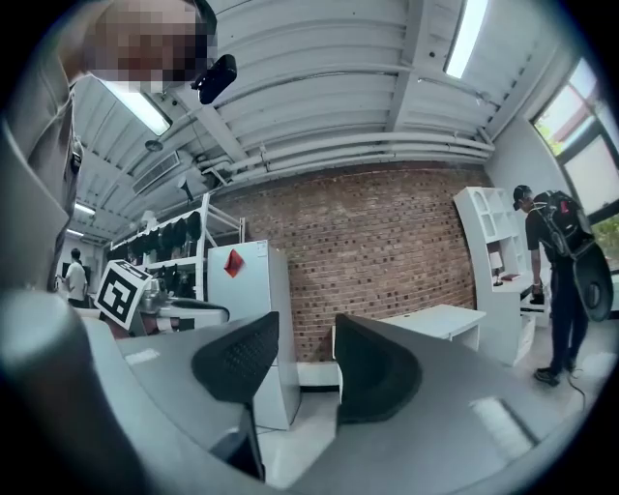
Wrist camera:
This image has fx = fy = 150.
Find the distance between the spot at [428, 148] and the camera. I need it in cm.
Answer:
125
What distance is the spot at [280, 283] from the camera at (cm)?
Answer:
113
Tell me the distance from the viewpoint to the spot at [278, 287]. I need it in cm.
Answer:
107
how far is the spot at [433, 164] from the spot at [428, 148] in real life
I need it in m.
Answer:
0.37
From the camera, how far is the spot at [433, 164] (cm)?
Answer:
148
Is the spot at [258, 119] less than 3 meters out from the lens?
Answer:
yes
